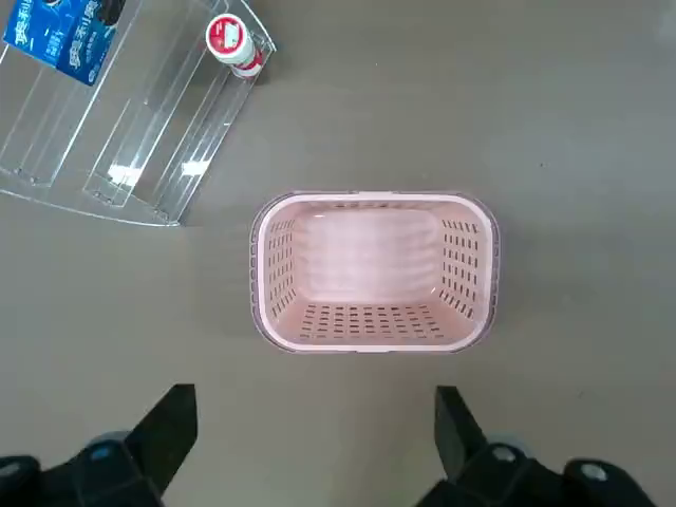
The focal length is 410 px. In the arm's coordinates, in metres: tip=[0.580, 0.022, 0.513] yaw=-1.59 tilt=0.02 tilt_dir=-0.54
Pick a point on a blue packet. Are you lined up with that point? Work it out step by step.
Blue packet: at (69, 34)
Going straight down, the gripper lands at: (337, 255)
Error right in the picture ≈ -0.247 m
Error up in the picture ≈ 0.235 m
Picture right, in the arm's axes = (cos(yaw), sin(yaw)) = (cos(-1.59), sin(-1.59)) = (-0.019, -1.000)
Picture up, in the arm's axes = (-sin(yaw), cos(yaw)) = (1.000, -0.019)
Move = error right × picture right + error up × picture up = -0.247 × (-0.019, -1.000) + 0.235 × (1.000, -0.019) = (0.240, 0.243) m
Target = tip + move = (0.580, 0.022) + (0.240, 0.243) = (0.820, 0.265) m
Length of the move = √(0.240² + 0.243²) = 0.342 m
Lined up (within 0.02 m)? 0.342 ≥ 0.02, so no
